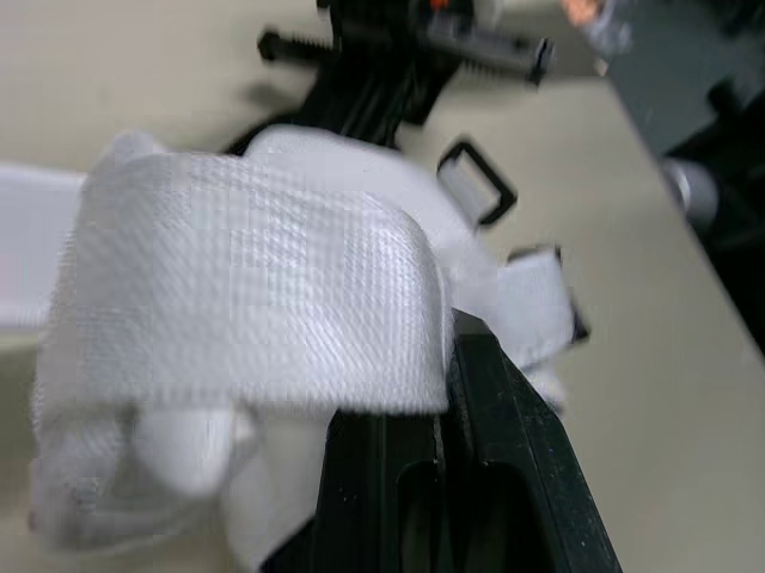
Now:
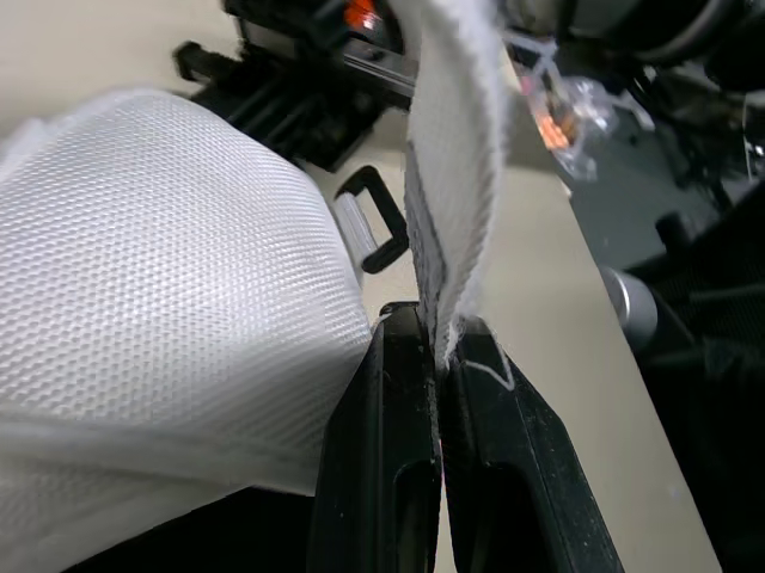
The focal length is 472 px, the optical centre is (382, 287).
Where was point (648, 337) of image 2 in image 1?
[710, 220]
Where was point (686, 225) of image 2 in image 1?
[740, 92]
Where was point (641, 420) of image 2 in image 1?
[717, 307]
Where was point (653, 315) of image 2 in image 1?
[714, 199]
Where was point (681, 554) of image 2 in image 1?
[760, 412]
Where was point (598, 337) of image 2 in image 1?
[670, 237]
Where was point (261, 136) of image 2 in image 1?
[374, 124]
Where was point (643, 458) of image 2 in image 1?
[721, 339]
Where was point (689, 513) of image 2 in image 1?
out of view
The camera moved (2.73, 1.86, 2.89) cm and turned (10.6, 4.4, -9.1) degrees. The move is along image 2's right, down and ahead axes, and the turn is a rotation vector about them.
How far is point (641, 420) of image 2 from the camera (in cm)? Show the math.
Match in image 1: (717, 307)
Lens distortion: small
Corrected for the turn = (717, 307) rotated by (-10.6, -4.4, 9.1) degrees = (662, 442)
Disparity in y = 442 - 420 = 22 px
Pixels from centre = 442 - 287 = 155 px
Depth = (focal length * move down - pixels from centre * move ahead) / disparity = (472 * 1.86 - 155 * 2.89) / 22 = (877.92 - 447.95) / 22 = 429.97 / 22 = 19.5 cm
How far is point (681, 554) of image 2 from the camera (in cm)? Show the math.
Match in image 1: (760, 412)
Lens distortion: too large to triangulate
Depth: about 17.5 cm
